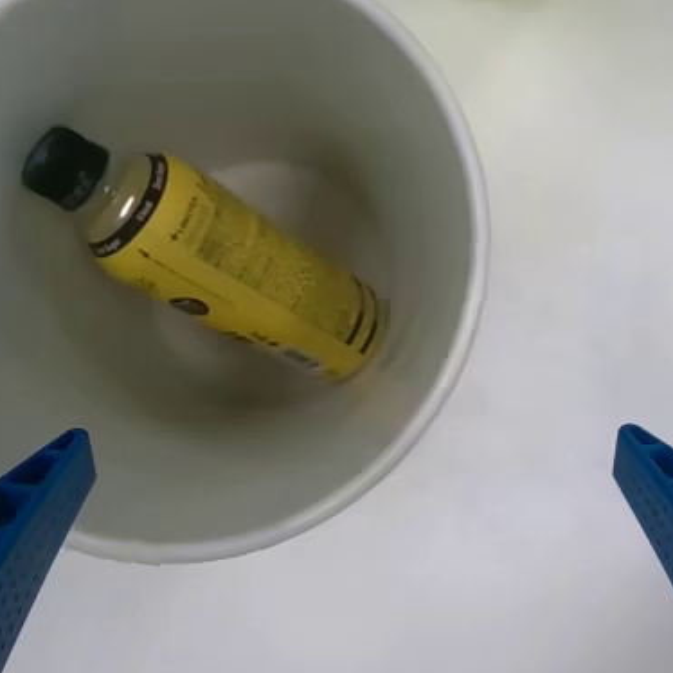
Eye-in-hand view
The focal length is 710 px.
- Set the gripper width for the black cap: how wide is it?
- 0.029 m
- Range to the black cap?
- 0.291 m
